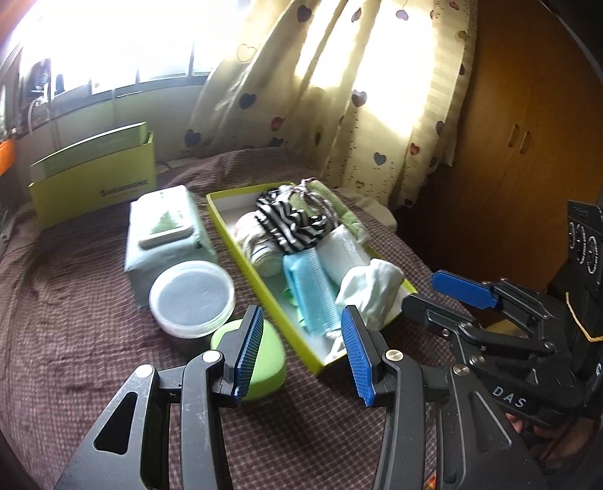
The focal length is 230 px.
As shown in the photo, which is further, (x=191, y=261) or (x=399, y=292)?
(x=399, y=292)

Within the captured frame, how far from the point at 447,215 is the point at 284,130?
75.3cm

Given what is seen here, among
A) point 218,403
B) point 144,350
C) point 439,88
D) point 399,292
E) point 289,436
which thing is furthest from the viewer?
point 439,88

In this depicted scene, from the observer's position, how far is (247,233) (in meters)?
0.252

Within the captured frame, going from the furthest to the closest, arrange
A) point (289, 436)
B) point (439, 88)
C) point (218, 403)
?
point (439, 88)
point (289, 436)
point (218, 403)

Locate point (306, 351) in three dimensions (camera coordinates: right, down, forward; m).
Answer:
(0.006, 0.084, 0.184)

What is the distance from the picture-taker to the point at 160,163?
0.480 m

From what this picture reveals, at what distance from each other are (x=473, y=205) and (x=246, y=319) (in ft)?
3.278

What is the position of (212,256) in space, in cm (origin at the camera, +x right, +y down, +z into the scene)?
(-8.7, 0.4, 22.1)

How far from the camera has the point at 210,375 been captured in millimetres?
69

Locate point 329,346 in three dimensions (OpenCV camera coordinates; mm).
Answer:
(29, 93, 216)

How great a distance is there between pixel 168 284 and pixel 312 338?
144 mm

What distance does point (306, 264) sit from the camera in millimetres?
224

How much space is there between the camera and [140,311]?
7.79 inches

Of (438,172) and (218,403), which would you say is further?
(438,172)

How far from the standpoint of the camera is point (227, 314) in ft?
0.541

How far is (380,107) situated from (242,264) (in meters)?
0.741

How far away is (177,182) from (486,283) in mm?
460

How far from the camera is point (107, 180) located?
0.284 meters

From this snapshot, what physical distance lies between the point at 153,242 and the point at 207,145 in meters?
0.442

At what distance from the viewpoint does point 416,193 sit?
891mm

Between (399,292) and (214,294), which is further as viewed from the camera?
(399,292)

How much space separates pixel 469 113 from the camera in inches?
24.47
